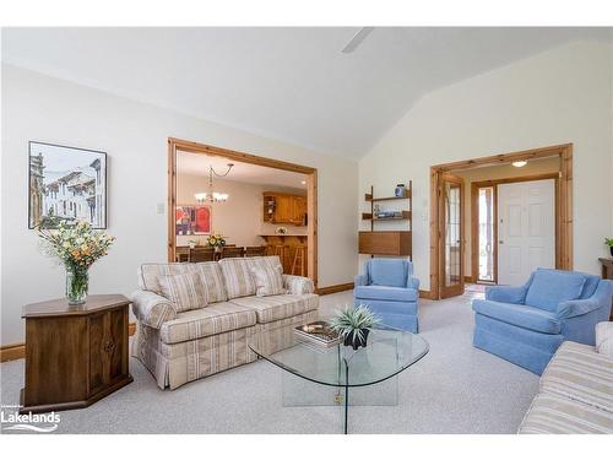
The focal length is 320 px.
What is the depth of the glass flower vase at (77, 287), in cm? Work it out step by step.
Edges: (77, 268), (77, 305)
Actual span ≈ 25.7 cm
Span in pixels = 305 - 268 = 37 px
Depth = focal length × actual span / span in pixels = 320 × 25.7 / 37 = 222.3 cm
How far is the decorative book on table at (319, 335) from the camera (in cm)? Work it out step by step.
Edges: (295, 334), (337, 335)
Actual span ≈ 29.9 cm
Span in pixels = √((337 - 295)² + (335 - 334)²) = 42 px
Depth = focal length × actual span / span in pixels = 320 × 29.9 / 42 = 227.8 cm
